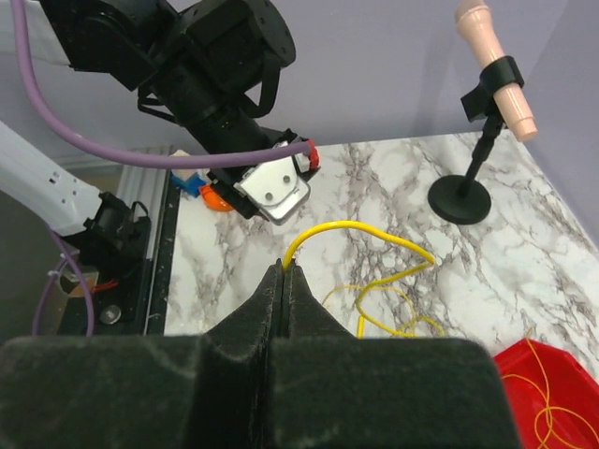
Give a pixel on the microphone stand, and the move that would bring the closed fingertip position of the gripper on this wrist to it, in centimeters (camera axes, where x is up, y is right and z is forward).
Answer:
(487, 112), offset (18.4, 27.3, 37.6)

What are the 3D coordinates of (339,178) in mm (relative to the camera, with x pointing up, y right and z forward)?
(94, 73, 717)

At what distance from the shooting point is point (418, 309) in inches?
21.77

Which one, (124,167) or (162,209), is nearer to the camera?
(162,209)

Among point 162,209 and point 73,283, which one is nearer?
point 73,283

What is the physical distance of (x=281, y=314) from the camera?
0.10 meters

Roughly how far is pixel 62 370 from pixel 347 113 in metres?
0.77

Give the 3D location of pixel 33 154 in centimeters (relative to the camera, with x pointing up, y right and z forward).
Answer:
(8.3, -31.3, 42.3)

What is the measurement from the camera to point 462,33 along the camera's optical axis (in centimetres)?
53.1

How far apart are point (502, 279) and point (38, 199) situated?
0.66m

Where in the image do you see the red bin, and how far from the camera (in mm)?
(524, 369), 482 mm

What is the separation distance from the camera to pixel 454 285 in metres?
0.57

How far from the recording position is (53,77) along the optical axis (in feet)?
2.08

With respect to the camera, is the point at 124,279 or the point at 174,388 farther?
the point at 124,279

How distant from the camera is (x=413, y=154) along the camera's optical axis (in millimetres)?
748

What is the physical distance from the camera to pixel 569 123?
2.117 feet

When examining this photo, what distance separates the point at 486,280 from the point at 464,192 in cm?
16.2

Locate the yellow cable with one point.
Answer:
[360,226]

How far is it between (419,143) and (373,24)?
0.850ft

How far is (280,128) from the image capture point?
76.6cm
